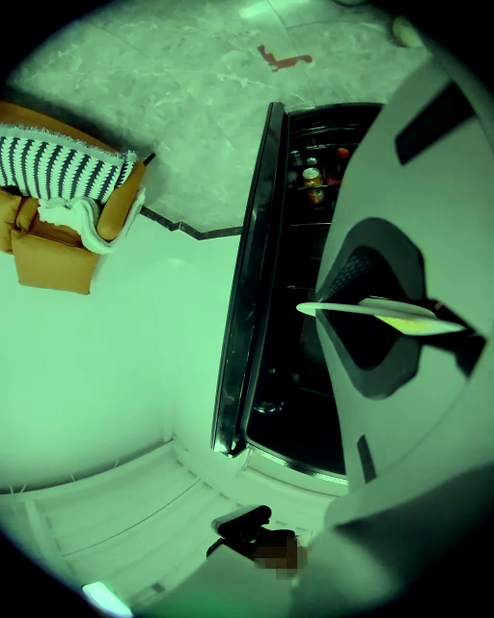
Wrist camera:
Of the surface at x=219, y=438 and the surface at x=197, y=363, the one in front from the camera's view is the surface at x=219, y=438.
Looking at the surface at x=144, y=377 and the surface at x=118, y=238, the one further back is the surface at x=144, y=377.
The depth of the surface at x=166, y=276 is 52 inches.
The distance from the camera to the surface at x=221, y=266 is 51 inches.
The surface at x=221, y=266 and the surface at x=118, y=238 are 34 inches apart.
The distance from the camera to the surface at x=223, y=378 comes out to 9 inches.
